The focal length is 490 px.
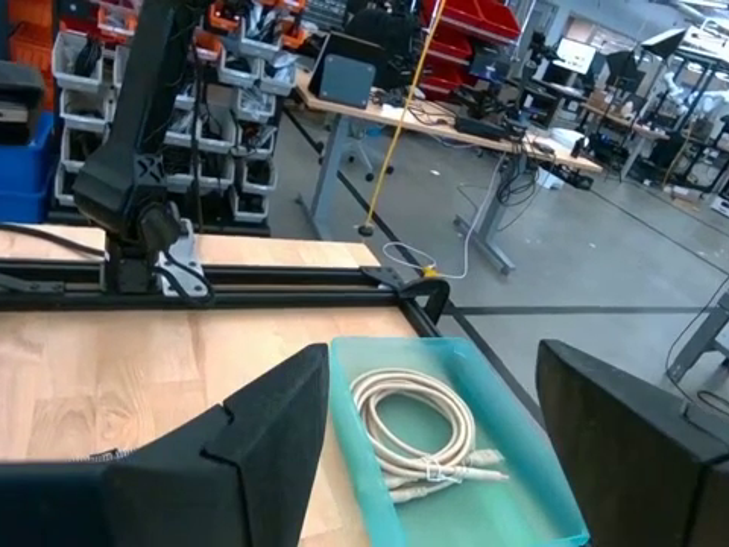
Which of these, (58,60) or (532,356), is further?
(532,356)

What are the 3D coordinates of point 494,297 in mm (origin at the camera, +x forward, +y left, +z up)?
(2736, -737, -134)

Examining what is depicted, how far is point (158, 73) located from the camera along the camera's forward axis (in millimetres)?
472

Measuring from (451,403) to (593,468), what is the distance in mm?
472

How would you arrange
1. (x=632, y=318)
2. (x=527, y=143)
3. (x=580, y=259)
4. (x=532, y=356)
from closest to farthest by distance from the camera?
(x=532, y=356) → (x=527, y=143) → (x=632, y=318) → (x=580, y=259)

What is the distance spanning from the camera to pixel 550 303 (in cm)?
286.0

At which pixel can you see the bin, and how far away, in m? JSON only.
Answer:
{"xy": [497, 424], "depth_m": 0.541}

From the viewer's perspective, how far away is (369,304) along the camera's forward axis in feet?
2.35

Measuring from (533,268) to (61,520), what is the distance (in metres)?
3.40

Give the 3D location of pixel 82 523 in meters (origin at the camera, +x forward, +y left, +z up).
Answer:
(0.036, 0.021, -0.018)

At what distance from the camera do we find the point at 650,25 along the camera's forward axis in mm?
5181

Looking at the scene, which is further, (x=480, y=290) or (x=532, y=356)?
(x=480, y=290)

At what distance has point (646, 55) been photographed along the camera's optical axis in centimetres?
510.9

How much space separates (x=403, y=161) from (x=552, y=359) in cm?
445.8

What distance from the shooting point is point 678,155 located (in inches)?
216.47

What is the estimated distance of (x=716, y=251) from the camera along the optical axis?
15.824 feet

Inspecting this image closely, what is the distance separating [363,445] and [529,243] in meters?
3.41

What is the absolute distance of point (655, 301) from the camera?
3.33m
